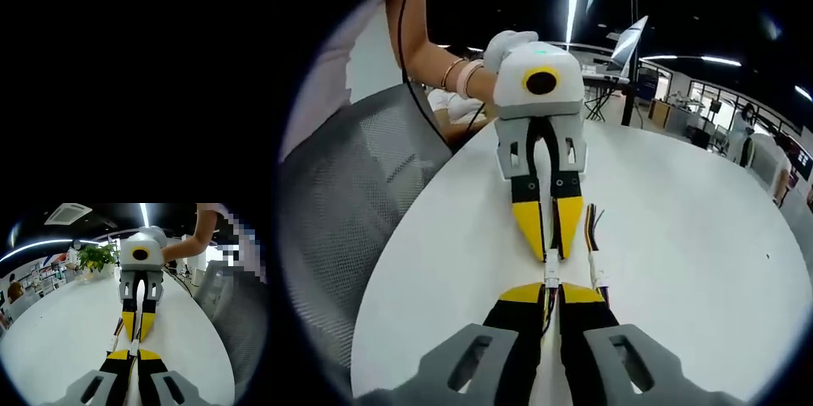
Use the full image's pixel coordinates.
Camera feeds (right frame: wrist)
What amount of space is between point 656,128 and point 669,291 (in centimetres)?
436.1

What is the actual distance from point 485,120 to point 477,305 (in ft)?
2.581

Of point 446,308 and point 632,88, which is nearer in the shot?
point 446,308

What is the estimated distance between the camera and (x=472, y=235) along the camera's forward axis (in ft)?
0.528

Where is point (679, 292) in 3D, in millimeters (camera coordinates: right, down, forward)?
(123, 82, 118)

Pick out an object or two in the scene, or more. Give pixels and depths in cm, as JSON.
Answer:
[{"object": "connector", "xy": [552, 280], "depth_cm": 12.7}]

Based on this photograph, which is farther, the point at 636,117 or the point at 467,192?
the point at 636,117

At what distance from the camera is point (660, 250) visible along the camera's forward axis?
0.508 feet

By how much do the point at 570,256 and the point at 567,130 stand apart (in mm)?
112

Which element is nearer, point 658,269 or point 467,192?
point 658,269

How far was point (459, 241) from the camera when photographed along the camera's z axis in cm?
15.4

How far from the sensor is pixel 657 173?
27.6cm

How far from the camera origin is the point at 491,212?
7.34 inches

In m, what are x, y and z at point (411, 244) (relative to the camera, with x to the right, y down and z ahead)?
(-0.142, 0.042, 0.143)

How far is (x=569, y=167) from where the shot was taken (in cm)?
14.5

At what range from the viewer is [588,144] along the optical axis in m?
0.339

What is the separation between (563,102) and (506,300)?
0.146 m

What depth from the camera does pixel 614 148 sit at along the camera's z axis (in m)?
0.338
